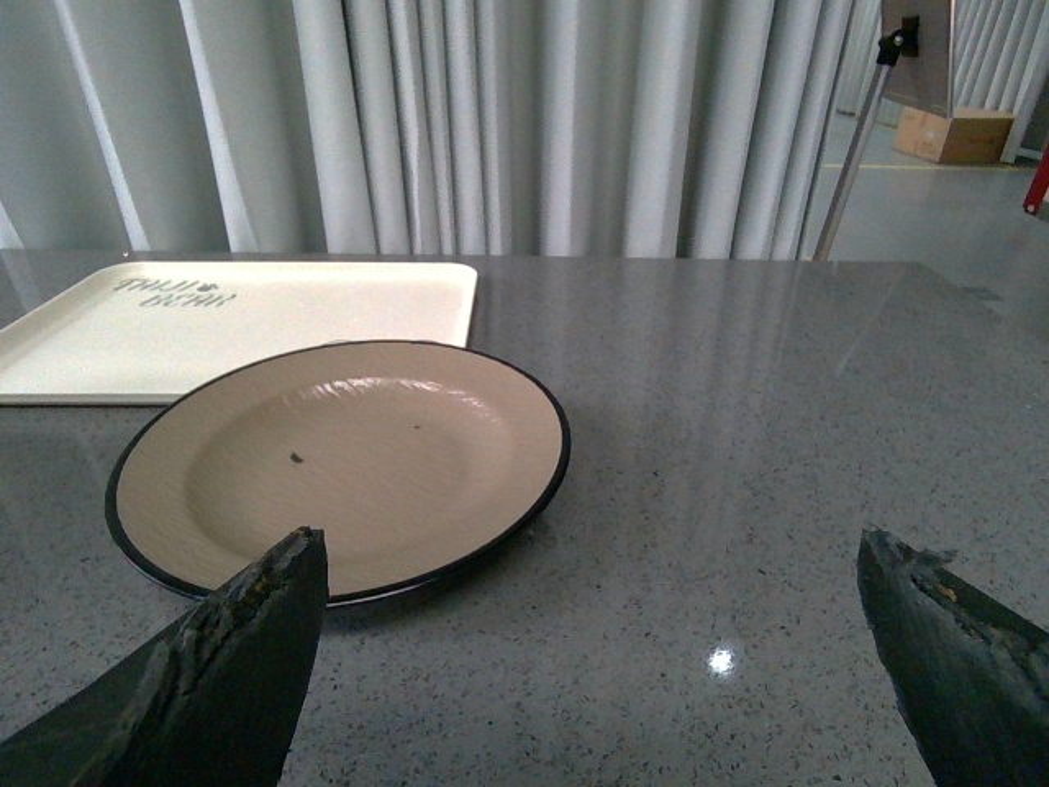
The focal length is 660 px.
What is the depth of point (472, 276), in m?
0.648
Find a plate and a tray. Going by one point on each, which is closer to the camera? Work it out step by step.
Plate: pixel (413, 450), depth ≈ 37.1 cm
Tray: pixel (143, 332), depth ≈ 55.2 cm
Comparison: 37.1 < 55.2
Closer: plate
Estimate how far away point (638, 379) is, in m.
0.490
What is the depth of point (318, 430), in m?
0.383
